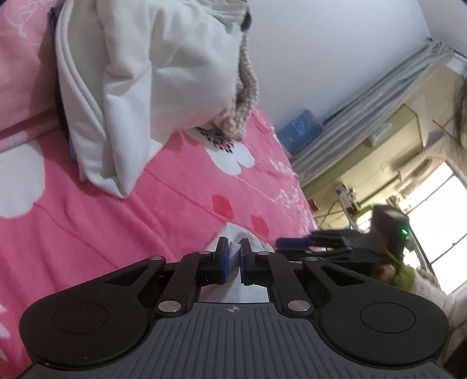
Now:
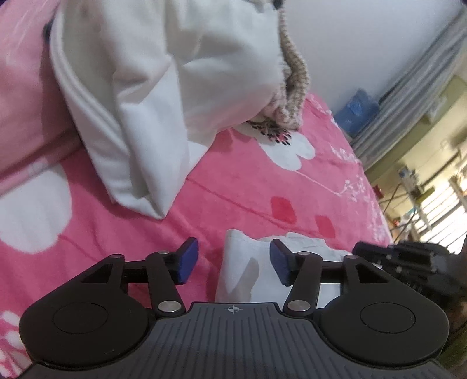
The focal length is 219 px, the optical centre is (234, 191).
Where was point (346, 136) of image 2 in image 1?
[286, 152]
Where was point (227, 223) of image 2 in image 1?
[175, 211]
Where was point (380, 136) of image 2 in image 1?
[320, 154]
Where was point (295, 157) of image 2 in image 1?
[236, 164]
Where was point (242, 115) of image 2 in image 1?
[195, 120]
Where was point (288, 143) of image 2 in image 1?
[230, 151]
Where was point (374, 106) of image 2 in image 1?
[317, 127]
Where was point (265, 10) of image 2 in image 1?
[233, 31]
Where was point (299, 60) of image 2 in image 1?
[252, 78]
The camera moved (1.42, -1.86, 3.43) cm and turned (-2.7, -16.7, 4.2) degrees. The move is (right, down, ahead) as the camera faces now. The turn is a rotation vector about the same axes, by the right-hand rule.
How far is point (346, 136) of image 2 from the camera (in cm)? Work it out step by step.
Match in image 1: (286, 152)
Lens distortion: too large to triangulate
Depth ≈ 157.5 cm
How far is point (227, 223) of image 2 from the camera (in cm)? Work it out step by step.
Match in image 1: (175, 211)
Lens distortion: small
Corrected for the turn = (175, 211) rotated by (2.7, 16.7, -4.2) degrees = (241, 202)
Shift in y = 202 - 223 = -21 px
Pixels from centre = 202 - 191 = 11 px
Depth = (focal length * move down - pixels from centre * move ahead) / shift = (219 * (-1.86) - 11 * 3.43) / (-21) = (-407.34 - 37.73) / (-21) = -445.07 / (-21) = 21.2 cm
